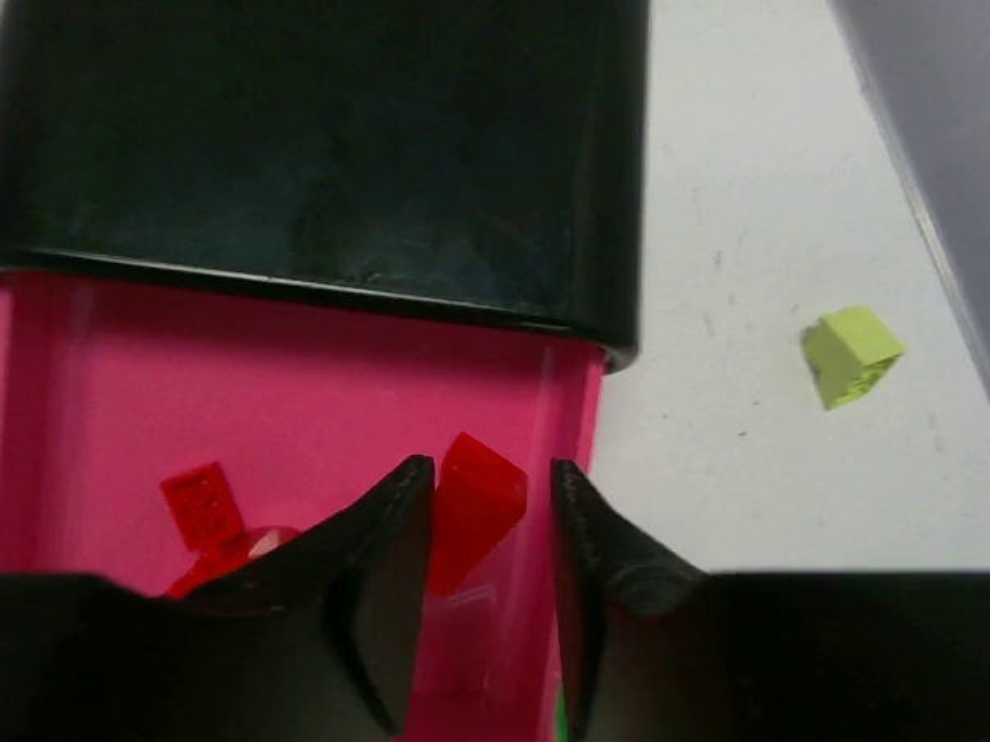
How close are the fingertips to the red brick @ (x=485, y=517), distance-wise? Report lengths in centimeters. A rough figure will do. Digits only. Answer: 1
